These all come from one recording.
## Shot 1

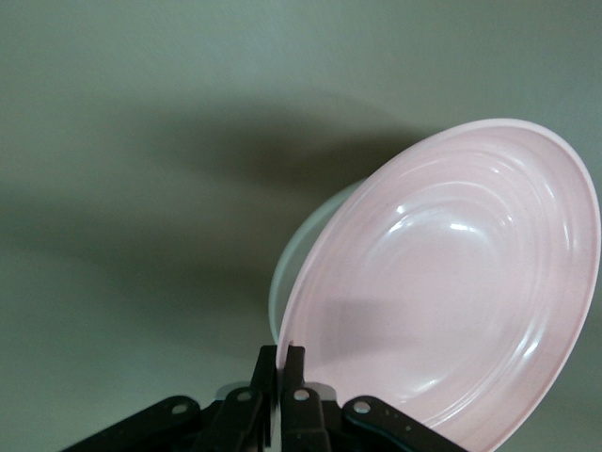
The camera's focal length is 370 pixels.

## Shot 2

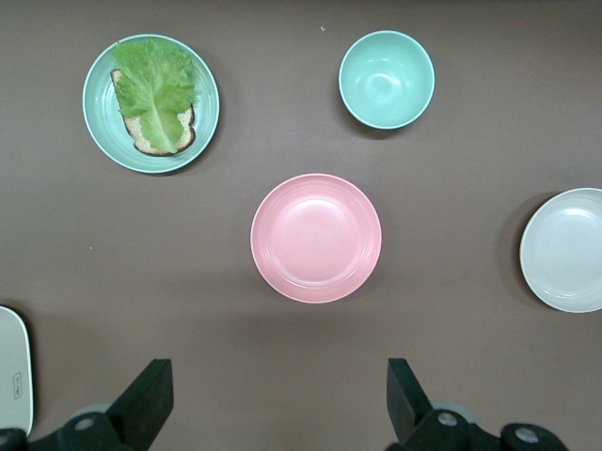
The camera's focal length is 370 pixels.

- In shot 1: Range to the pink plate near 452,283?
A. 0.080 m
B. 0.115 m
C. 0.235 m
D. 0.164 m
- D.
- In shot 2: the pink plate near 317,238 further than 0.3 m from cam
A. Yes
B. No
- A.
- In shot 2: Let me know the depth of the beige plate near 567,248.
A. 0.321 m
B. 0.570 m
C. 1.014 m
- B.
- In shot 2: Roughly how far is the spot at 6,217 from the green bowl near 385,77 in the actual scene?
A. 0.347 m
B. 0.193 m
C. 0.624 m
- C.
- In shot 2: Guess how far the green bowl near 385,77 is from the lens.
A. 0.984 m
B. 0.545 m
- B.
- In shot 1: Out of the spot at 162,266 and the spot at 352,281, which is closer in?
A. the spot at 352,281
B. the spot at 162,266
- A.
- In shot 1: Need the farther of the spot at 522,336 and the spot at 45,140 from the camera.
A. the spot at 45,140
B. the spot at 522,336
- A.
